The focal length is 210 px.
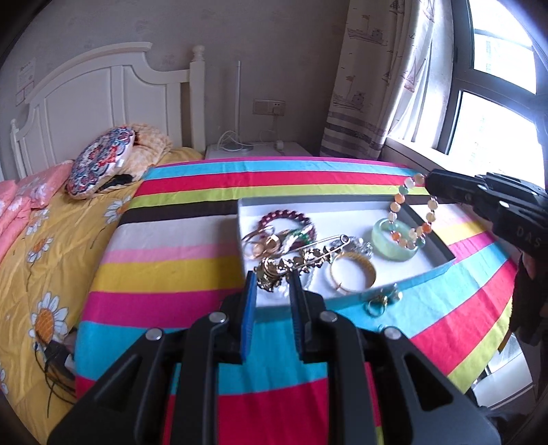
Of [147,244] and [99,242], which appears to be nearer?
[147,244]

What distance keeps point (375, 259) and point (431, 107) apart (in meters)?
0.952

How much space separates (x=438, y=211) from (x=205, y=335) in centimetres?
53.9

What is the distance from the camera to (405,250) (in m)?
0.246

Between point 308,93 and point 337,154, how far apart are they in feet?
1.436

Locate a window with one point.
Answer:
(493, 113)

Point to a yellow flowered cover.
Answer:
(51,246)

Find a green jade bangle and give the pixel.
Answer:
(389, 249)

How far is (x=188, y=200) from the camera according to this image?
1.121 feet

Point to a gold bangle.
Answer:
(352, 272)

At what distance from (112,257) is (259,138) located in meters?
1.059

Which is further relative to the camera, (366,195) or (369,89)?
(369,89)

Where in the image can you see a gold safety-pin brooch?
(302,258)

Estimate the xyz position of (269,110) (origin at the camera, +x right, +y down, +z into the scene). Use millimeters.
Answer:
(-19, -632, 1043)

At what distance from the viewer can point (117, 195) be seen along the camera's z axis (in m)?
0.649

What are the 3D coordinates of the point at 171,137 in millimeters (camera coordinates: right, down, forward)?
(-542, -470, 961)

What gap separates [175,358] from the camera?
0.060 m

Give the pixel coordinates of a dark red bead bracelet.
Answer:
(284,219)

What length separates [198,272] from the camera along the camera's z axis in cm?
22.5

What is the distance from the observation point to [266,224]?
0.294 metres

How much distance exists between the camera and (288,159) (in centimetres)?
52.5

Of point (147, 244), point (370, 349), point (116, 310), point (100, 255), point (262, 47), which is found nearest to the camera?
point (370, 349)

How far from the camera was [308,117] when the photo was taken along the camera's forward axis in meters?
1.115
